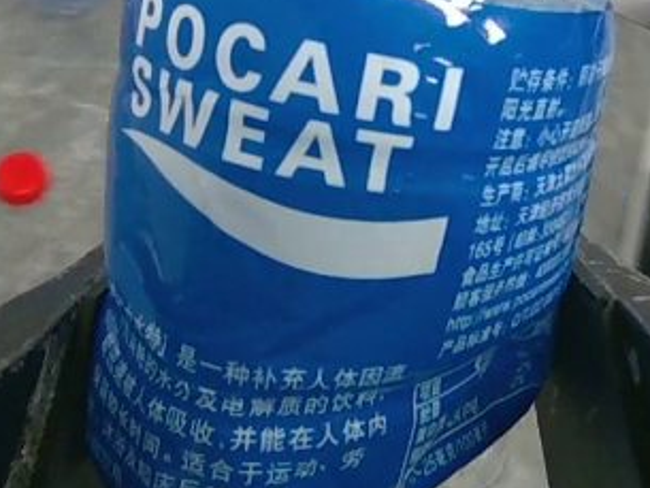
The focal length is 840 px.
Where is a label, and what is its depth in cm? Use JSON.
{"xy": [352, 163], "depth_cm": 8.0}
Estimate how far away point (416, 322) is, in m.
0.088
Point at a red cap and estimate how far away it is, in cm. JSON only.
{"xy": [20, 180], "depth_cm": 48.5}
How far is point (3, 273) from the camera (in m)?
0.459
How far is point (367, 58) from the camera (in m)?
0.077
